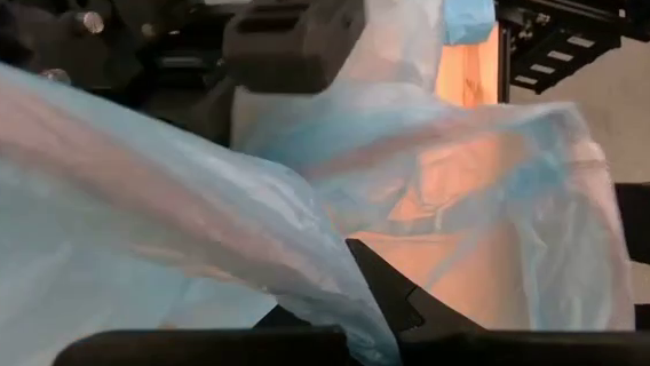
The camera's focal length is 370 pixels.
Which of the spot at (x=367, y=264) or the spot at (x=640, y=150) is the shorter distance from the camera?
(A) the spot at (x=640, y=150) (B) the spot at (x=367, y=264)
(B)
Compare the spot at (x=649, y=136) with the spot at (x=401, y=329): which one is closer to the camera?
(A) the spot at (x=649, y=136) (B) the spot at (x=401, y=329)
(B)
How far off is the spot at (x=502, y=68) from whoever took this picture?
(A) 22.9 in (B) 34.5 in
(A)
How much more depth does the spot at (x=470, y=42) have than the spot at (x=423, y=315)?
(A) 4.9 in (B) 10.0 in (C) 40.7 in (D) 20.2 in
(D)
